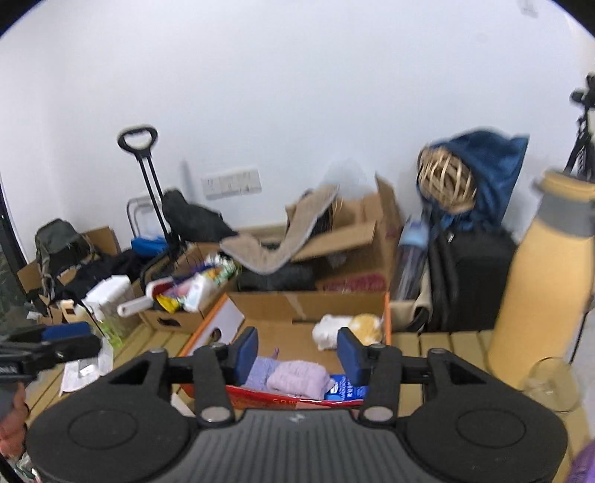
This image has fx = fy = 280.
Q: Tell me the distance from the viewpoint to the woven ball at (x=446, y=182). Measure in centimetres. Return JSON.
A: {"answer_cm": 69.4}
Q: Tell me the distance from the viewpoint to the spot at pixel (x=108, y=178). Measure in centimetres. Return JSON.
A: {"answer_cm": 116.7}
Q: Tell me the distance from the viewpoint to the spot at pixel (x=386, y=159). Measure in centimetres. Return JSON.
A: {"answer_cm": 86.1}
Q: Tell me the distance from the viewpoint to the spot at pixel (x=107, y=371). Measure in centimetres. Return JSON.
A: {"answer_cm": 49.2}
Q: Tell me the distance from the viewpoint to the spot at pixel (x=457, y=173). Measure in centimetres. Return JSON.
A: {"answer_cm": 66.3}
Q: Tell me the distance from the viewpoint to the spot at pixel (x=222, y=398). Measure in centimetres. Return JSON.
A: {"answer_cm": 6.3}
